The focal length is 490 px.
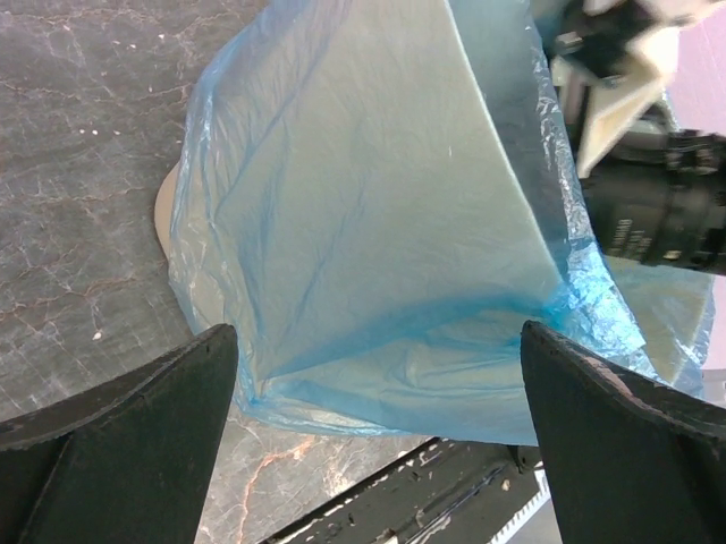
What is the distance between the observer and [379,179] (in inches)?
5.88

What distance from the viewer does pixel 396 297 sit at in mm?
157

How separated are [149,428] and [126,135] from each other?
11.59 inches

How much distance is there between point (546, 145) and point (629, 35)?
0.138ft

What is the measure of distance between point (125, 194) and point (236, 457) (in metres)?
0.190

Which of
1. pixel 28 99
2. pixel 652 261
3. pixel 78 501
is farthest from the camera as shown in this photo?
pixel 28 99

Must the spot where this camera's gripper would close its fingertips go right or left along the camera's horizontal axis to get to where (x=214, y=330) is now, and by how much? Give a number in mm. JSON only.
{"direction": "left", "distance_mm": 45}

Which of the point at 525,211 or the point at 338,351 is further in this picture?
the point at 338,351

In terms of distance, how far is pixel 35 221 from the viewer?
11.37 inches

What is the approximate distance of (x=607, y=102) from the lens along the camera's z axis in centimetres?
15.8

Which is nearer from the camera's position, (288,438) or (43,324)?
(43,324)

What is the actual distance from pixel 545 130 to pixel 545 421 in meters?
0.076

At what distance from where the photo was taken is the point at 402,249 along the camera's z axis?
15.1 cm

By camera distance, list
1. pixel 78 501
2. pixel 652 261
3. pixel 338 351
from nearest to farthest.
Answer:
pixel 78 501
pixel 338 351
pixel 652 261

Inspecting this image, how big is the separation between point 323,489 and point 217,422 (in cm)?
27.1

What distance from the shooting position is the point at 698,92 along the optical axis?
685 millimetres

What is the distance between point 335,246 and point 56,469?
10.8 centimetres

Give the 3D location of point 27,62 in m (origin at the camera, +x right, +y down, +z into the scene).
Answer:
(-0.204, -0.128, 0.305)

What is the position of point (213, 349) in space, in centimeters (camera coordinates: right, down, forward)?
(-3.9, 2.0, 13.0)

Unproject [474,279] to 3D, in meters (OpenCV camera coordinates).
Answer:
(0.033, 0.002, 0.143)

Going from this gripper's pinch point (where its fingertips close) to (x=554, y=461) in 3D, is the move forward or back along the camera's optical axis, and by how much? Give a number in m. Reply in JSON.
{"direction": "back", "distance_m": 0.031}

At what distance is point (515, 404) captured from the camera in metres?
0.160

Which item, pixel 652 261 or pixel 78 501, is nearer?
pixel 78 501

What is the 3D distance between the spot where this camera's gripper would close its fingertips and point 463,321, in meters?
0.028

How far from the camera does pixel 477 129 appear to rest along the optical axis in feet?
0.424

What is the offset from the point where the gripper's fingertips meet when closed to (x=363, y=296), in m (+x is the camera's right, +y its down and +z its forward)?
(-0.004, -0.011, 0.014)

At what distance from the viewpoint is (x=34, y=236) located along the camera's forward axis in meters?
0.287
